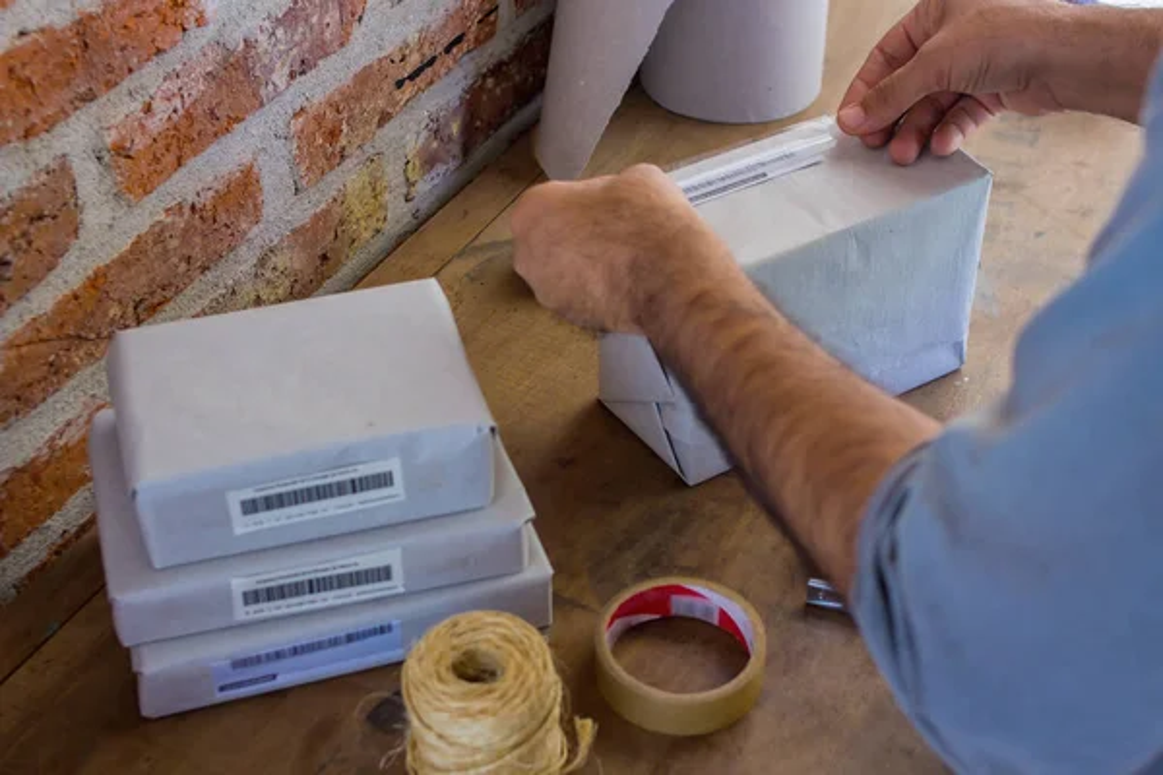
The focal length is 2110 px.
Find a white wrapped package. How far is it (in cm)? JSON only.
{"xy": [295, 562], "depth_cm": 118.9}
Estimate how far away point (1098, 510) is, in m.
0.871
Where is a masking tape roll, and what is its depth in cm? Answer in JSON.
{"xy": [681, 704], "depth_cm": 119.4}
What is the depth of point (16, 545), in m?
1.311
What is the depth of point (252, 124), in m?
1.407
